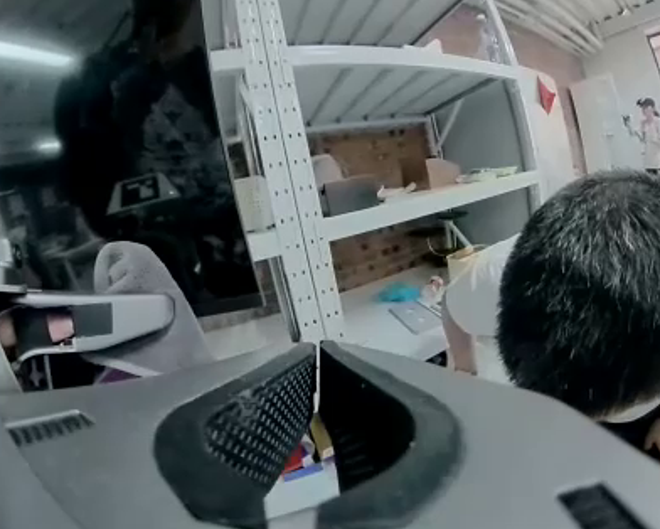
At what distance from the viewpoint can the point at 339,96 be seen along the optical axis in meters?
0.859

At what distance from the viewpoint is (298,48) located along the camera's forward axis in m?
0.491

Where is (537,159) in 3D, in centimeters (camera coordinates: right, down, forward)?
(91.7, -41.9, 87.7)

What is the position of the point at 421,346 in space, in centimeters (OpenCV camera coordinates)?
(29.7, 27.1, 81.5)

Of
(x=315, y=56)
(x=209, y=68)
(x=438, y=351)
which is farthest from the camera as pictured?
(x=438, y=351)

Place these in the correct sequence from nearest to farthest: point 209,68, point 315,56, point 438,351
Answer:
point 209,68 < point 315,56 < point 438,351

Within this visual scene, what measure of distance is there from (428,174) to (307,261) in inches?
26.22

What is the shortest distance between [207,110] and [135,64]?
0.276 ft

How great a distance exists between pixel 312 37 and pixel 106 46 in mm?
1262

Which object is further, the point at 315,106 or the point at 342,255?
the point at 342,255

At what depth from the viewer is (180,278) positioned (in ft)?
0.665

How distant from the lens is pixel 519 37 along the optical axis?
71.64 inches

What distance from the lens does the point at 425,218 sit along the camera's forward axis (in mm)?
1516

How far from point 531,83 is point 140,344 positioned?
163.3cm

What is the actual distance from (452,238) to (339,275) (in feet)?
2.406

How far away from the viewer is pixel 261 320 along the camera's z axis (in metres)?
1.229

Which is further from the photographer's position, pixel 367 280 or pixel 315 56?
pixel 367 280

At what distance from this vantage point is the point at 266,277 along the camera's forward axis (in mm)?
1257

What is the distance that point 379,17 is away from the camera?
0.865 metres

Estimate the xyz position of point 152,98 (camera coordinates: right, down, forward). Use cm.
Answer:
(-14.6, -13.1, 15.3)

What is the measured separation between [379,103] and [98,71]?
1.154 meters

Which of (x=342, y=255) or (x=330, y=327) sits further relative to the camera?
(x=342, y=255)

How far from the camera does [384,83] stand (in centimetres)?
79.3
